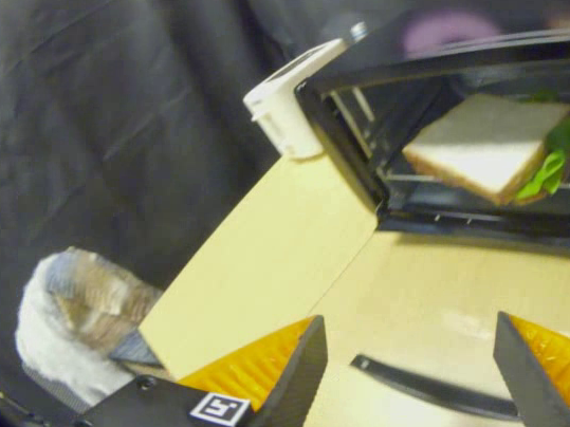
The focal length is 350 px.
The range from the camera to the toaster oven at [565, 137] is 16.4 centimetres.
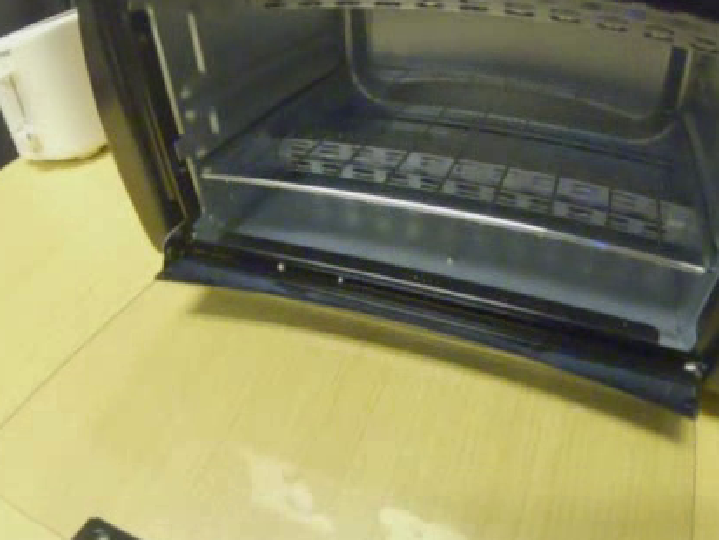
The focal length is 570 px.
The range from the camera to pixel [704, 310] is 20.0 centimetres.
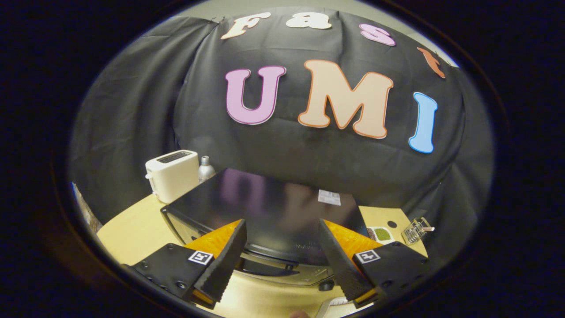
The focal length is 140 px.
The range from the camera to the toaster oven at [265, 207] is 22.6 centimetres.
